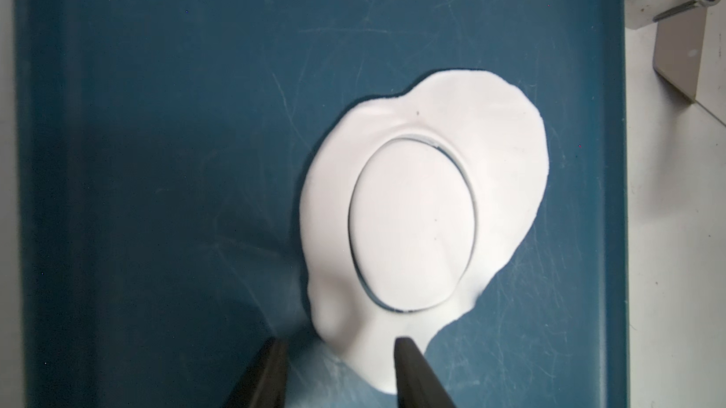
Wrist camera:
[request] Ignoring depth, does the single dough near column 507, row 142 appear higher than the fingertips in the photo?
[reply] Yes.
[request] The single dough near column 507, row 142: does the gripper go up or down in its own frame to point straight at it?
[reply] Shift up.
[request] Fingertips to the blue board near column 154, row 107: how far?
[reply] 9.1 cm in a straight line.
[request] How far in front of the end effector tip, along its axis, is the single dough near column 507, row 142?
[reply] 7.2 cm more.
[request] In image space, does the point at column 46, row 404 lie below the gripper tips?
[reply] Yes.
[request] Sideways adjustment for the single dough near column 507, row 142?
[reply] 7.8 cm to the right or so.
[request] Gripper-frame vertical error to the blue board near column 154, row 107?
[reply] It's 6.7 cm up.
